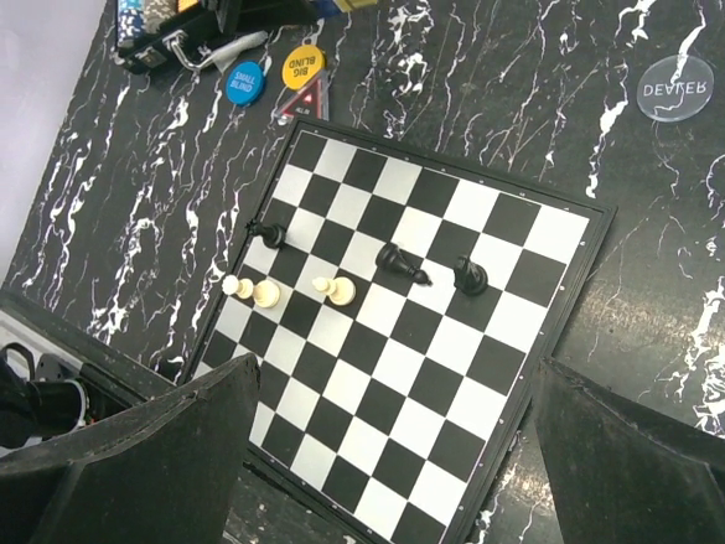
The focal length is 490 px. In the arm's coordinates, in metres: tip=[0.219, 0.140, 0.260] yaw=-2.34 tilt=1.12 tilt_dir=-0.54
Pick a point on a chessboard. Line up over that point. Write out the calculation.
Chessboard: at (394, 395)
Going straight down, the gripper lands at: (530, 388)
Offset right in the image ~ -0.104 m
Offset up in the image ~ -0.006 m
Image right, in the arm's axes = (cos(yaw), sin(yaw)) = (cos(-2.34), sin(-2.34)) = (-0.696, -0.718)
Image up, in the arm's axes = (-sin(yaw), cos(yaw)) = (0.718, -0.696)
Move = offset right * image right + offset up * image up = -0.104 * (-0.696, -0.718) + (-0.006) * (0.718, -0.696) = (0.068, 0.079) m
New position = tip + move = (0.219, 0.140) + (0.068, 0.079) = (0.287, 0.219) m
Length of the move = sqrt(0.068**2 + 0.079**2) = 0.104 m
Lined up to begin with (within 0.02 m)? 0.104 >= 0.02, so no
